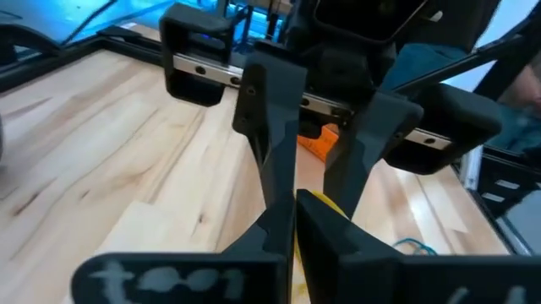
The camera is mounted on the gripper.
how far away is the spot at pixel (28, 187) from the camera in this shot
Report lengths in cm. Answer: around 26.2 cm
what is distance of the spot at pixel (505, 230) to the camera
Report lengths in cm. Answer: around 42.3 cm
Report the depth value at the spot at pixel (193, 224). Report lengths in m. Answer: around 0.283 m
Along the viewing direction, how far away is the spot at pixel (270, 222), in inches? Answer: around 3.0 in
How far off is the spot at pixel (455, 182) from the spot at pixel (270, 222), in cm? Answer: around 54.3 cm
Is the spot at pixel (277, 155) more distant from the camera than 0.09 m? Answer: yes
